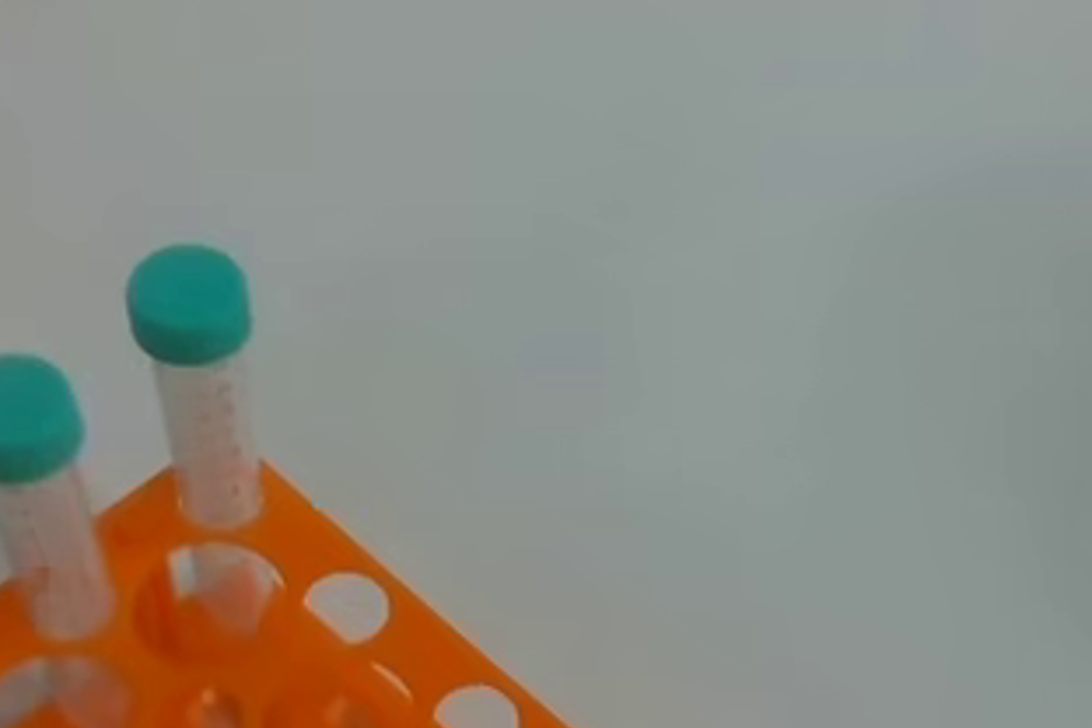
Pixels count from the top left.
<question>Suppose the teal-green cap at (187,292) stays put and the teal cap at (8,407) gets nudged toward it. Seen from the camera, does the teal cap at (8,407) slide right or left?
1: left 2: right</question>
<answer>2</answer>
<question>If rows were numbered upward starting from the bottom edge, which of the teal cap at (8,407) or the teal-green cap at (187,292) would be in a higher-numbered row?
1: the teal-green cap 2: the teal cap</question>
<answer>1</answer>
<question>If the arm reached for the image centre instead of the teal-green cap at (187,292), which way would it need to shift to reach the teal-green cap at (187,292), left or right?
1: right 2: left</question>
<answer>2</answer>
